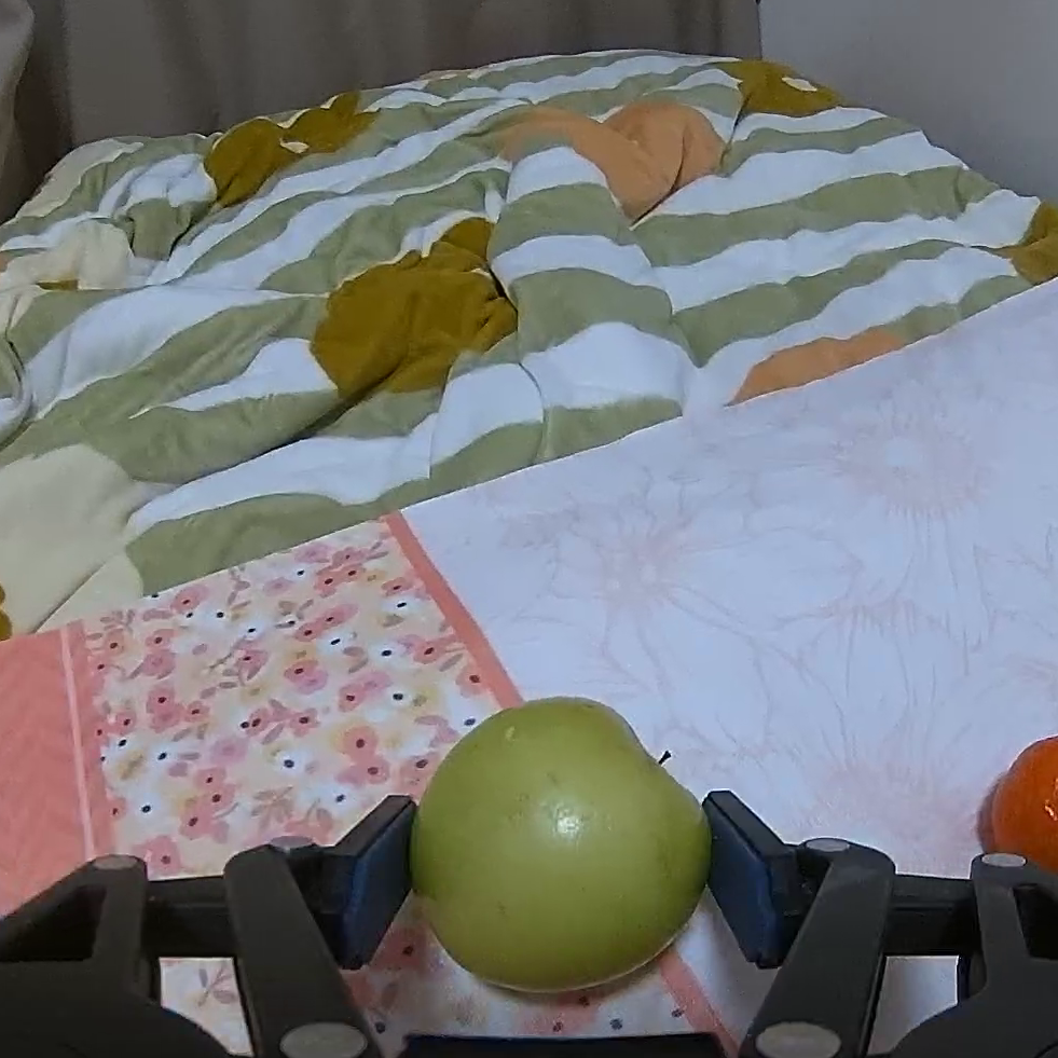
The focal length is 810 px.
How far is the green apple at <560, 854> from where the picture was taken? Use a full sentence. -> From where the picture was taken, the green apple at <560, 854> is about 12.3 cm away.
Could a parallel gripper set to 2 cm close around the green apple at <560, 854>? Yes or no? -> no
